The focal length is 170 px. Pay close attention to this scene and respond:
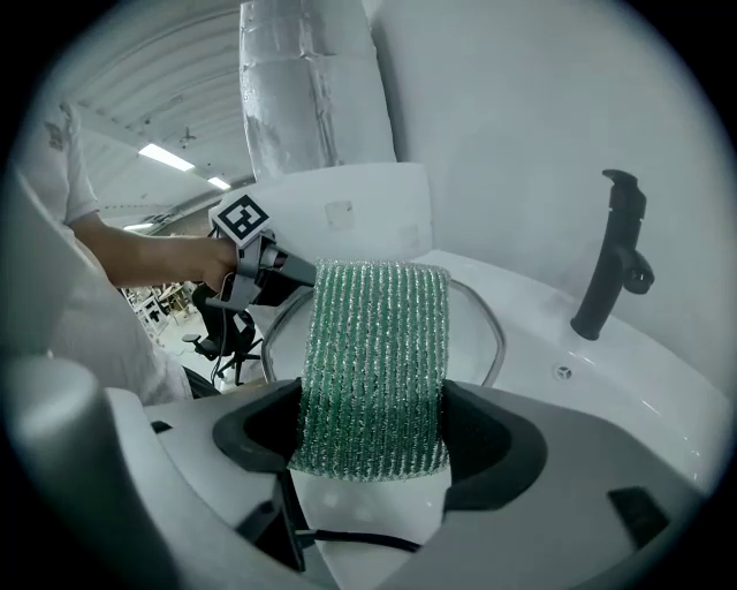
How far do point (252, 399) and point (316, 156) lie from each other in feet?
1.536

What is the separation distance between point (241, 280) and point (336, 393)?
219mm

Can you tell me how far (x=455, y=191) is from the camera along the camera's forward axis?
0.344 metres

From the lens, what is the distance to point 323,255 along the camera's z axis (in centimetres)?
35.9

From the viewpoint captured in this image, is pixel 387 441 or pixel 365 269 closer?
pixel 387 441

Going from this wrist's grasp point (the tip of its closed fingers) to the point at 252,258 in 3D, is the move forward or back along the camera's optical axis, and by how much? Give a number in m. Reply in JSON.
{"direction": "forward", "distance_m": 0.099}

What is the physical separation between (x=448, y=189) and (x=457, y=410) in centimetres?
44.7

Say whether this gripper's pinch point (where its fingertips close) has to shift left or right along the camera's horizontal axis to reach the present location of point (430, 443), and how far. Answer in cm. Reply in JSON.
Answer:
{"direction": "right", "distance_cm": 3.6}

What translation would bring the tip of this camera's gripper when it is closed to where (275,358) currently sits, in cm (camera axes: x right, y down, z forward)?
(-11.7, 3.1, 9.8)

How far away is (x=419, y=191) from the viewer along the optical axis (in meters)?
0.400

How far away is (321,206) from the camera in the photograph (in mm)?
322

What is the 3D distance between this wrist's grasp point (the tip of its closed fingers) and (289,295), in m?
0.228

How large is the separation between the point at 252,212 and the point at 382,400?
27.6cm

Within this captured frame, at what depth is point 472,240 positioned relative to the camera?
0.354 metres

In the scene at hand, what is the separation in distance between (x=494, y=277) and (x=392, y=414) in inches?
12.45

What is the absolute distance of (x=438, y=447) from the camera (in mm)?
66

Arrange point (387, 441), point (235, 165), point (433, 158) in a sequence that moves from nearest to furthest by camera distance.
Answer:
point (387, 441) → point (433, 158) → point (235, 165)

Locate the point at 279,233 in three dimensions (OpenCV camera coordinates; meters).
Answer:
(-0.178, -0.120, 0.306)

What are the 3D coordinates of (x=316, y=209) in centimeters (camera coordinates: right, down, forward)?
(-10.9, -17.2, 32.0)

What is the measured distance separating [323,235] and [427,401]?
0.346m

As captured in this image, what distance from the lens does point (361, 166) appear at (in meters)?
0.324

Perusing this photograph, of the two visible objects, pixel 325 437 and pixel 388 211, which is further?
pixel 388 211

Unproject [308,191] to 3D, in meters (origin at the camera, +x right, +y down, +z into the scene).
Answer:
(-0.122, -0.202, 0.300)

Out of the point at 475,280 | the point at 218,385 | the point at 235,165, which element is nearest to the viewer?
the point at 475,280

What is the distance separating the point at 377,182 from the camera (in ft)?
1.147

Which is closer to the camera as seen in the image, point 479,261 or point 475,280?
point 475,280

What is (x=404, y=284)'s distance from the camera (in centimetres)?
9.6
